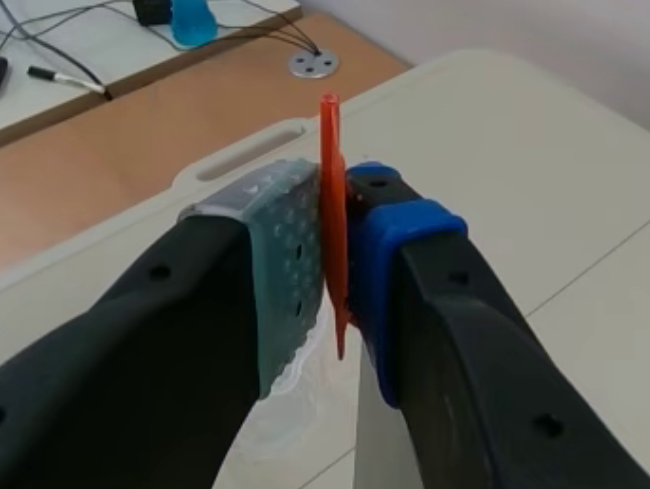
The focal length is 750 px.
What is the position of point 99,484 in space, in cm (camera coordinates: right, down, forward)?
(-2.2, 2.3, 7.7)

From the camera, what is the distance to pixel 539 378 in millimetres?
72

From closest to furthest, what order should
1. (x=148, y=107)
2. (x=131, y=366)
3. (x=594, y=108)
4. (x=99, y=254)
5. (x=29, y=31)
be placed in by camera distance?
(x=131, y=366) < (x=99, y=254) < (x=594, y=108) < (x=148, y=107) < (x=29, y=31)

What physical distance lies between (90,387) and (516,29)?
0.872 meters

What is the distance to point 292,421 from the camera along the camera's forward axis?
18.37 inches

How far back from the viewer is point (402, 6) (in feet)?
3.361

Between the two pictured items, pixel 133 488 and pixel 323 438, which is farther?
pixel 323 438

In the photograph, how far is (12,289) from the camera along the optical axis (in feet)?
1.815

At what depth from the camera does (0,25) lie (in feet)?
4.041

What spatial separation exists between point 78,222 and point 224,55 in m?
0.369

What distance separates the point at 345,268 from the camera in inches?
4.82

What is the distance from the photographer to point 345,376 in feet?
1.594

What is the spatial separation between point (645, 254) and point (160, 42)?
861 mm

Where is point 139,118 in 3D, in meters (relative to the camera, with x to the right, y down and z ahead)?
(-0.256, -0.176, 1.047)

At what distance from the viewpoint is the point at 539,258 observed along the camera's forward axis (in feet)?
1.758

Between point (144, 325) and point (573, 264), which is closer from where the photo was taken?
point (144, 325)

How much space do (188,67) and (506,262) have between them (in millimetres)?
736

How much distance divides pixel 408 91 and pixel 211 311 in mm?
612

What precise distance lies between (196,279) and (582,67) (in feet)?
2.644

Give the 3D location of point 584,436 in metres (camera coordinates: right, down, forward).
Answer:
(0.023, 0.017, 0.065)

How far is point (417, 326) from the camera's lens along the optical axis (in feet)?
0.306

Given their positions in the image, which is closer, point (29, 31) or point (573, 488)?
point (573, 488)

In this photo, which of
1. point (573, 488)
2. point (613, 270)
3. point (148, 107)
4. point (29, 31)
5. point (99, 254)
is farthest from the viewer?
point (29, 31)
